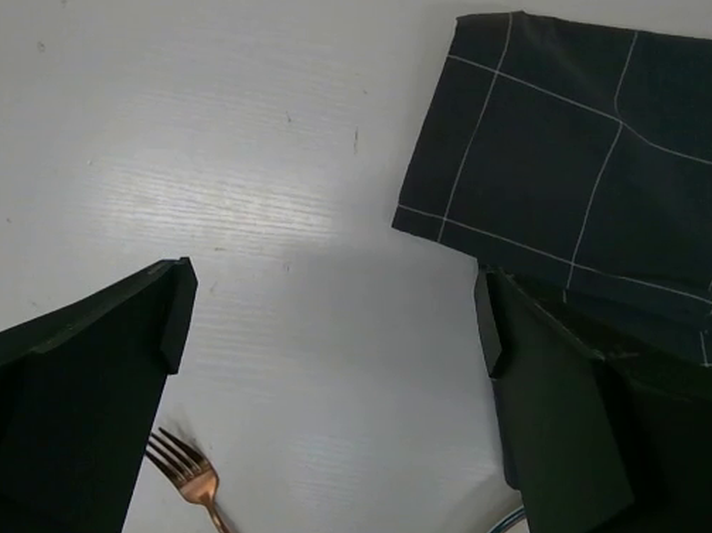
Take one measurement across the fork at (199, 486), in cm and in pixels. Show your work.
Physical size: about 2.6 cm
Edges: (185, 499), (216, 472)
Apparent size = sqrt((216 - 185)^2 + (499 - 472)^2) = 41 px
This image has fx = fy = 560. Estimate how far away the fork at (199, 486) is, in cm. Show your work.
Depth = focal length * physical size / apparent size = 560 * 2.6 / 41 = 35.5 cm
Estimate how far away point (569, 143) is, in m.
0.360
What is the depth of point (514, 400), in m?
0.124
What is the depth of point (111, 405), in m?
0.109
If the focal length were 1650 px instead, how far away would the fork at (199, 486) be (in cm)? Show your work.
Depth = focal length * physical size / apparent size = 1650 * 2.6 / 41 = 104.6 cm
